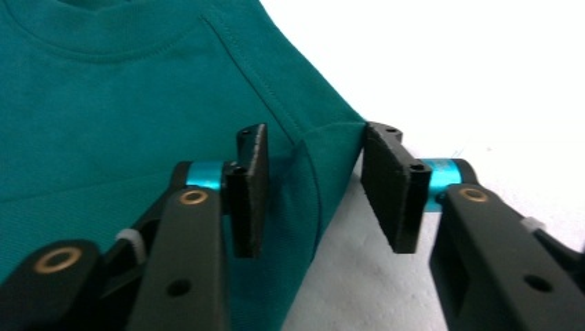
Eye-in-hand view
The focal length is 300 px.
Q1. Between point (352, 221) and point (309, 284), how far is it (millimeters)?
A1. ~26 millimeters

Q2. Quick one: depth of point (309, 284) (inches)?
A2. ~3.9 inches

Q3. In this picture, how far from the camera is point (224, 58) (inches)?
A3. ~4.8 inches

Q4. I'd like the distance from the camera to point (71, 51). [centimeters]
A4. ~12.5 centimeters

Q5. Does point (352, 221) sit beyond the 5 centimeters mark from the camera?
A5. Yes

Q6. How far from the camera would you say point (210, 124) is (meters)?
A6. ~0.112 meters

